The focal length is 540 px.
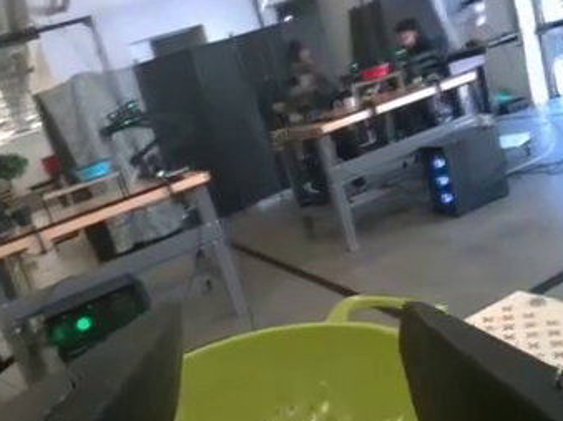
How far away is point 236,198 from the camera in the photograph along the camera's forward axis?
4209mm

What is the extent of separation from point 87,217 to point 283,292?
4.305 feet

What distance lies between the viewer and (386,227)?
3947mm

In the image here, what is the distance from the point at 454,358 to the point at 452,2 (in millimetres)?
4685

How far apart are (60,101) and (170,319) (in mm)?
3914

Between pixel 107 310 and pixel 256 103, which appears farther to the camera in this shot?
pixel 256 103

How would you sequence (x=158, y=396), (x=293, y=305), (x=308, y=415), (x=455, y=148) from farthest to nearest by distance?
1. (x=455, y=148)
2. (x=293, y=305)
3. (x=308, y=415)
4. (x=158, y=396)

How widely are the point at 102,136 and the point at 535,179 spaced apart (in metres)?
3.084

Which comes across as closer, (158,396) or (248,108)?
(158,396)

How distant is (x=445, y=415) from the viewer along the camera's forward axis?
0.088m

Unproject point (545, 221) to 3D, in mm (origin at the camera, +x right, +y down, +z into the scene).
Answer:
(1525, 67, 3191)

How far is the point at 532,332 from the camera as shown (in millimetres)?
302

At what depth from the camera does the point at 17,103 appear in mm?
3882

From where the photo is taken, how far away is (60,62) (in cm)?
395.8

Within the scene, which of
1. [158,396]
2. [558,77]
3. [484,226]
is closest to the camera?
[158,396]

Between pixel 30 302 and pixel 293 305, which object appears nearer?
pixel 30 302

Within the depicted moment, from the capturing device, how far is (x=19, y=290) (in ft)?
9.451

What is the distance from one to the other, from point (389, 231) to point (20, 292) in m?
2.426

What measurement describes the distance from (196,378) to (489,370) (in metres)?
0.170

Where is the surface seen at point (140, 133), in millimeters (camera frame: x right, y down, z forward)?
(-971, -525, 3659)

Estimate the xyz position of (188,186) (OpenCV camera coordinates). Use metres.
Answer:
(-0.497, -0.125, 2.843)

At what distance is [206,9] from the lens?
424.0 cm

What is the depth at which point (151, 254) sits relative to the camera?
3157 millimetres
